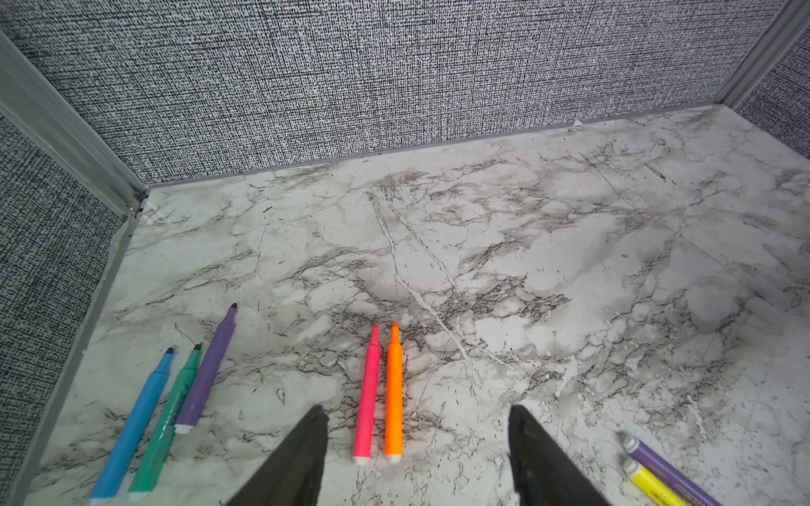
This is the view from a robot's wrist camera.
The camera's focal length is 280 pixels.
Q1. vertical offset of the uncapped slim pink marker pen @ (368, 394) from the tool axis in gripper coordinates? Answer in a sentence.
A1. For the arm to point straight at the uncapped slim pink marker pen @ (368, 394), its up/down shift in the gripper's own frame is 14.5 cm down.

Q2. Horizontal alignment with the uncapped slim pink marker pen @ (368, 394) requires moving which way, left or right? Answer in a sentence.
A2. The answer is left.

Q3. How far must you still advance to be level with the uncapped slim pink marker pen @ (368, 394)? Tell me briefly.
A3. The uncapped slim pink marker pen @ (368, 394): 12.6 cm.

